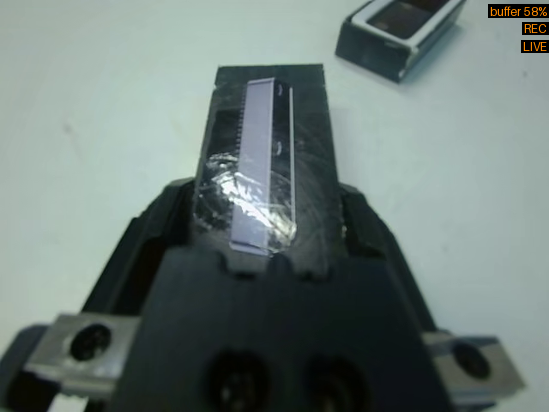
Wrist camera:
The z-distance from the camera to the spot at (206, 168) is 3.8 in.
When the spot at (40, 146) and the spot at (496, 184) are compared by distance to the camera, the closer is the spot at (496, 184).
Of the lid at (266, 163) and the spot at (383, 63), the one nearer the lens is the lid at (266, 163).
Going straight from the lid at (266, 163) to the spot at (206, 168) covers 0.9 in.
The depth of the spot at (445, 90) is 6.2 in.
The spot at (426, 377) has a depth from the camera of 1.5 in.
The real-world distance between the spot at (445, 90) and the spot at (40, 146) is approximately 9.7 in.
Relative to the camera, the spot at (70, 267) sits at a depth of 4.3 in.
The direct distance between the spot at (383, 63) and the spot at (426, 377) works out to 6.9 in.
